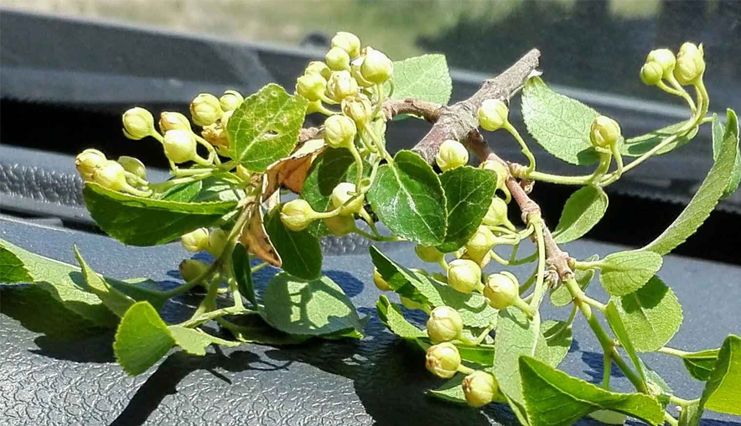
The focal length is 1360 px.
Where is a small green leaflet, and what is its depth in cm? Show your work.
Pixel: (149, 215)
Edges: (87, 209), (231, 210)
Apparent span = √((231 - 87)² + (210 - 209)²) = 144 px
Real span ≈ 2.9 cm
Depth = focal length × real span / apparent span = 1360 × 2.9 / 144 = 27.4 cm
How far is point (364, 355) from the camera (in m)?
0.31
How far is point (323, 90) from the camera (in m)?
0.29
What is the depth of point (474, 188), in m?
0.27
